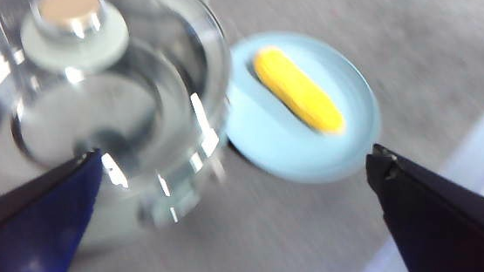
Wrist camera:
If you nudge a selection box from the yellow corn to the lid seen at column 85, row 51 on this image using arrow keys, do you press right or left?

left

A horizontal scan of the image sees the lid before the yellow corn. At which edge, left or right, does the scan finish?

right

If a horizontal line swept up the image from its bottom edge, which would it touch first, the lid or the yellow corn?

the yellow corn

Does the yellow corn fall short of being as far from the camera as the lid?

no

If the yellow corn and the lid were towed in a line straight toward the camera, would the lid be in front?

yes

